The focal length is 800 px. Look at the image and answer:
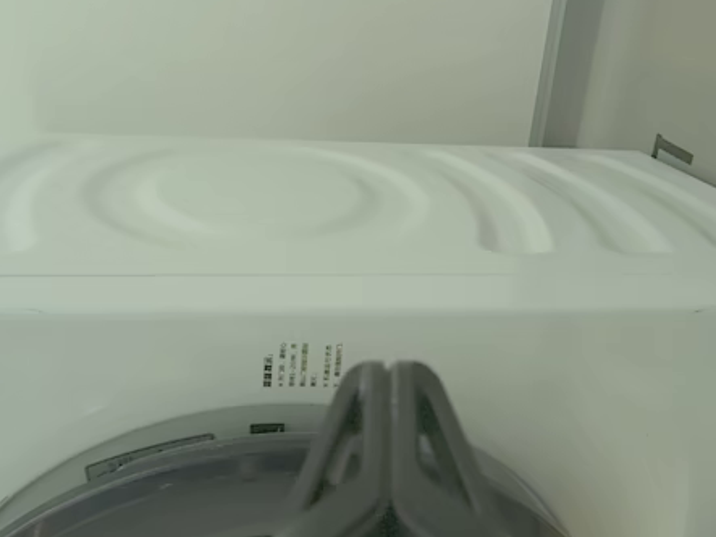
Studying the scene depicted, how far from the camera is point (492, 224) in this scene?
61.8 cm

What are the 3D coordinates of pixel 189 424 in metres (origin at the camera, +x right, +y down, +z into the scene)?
(-0.098, 0.089, 0.446)

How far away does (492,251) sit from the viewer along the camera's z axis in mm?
546

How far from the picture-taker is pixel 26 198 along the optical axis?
0.560m

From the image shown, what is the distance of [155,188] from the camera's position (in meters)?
0.622

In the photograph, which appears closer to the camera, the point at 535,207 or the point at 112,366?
the point at 112,366

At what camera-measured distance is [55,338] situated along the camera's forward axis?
0.418 metres

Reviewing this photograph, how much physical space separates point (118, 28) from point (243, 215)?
46.9 cm

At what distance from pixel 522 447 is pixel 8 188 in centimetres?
40.2

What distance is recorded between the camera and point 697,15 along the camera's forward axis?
0.859 m

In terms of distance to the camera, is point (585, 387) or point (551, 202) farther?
point (551, 202)

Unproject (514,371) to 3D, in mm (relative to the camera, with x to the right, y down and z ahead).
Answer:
(92, 61, 465)

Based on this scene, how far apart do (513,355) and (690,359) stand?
115 millimetres

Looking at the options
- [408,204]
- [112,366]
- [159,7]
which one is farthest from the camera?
[159,7]

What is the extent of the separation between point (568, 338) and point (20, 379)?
309mm

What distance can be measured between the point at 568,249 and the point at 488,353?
0.141 m

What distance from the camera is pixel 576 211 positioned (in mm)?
660

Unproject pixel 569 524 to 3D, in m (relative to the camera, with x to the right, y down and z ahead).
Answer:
(0.140, 0.170, 0.508)

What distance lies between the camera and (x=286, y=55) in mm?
982

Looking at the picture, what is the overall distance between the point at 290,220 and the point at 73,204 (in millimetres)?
150

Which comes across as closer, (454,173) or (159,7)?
(454,173)

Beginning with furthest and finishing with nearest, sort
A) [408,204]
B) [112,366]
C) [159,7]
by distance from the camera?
1. [159,7]
2. [408,204]
3. [112,366]

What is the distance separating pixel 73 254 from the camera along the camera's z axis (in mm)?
473
